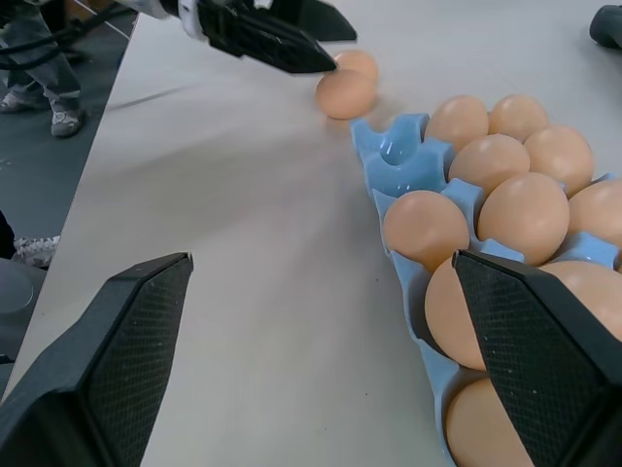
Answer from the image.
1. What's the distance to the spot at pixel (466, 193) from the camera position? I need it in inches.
I'd say 8.3 in.
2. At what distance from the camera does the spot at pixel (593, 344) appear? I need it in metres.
The camera is 0.060 m from the spot at pixel (593, 344).
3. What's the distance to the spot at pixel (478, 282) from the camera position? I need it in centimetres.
Roughly 9.2 cm.
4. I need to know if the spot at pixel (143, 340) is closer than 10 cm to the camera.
yes
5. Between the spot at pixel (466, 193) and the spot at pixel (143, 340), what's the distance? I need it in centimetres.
About 18.8 cm.
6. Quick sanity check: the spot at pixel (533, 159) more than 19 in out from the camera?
no
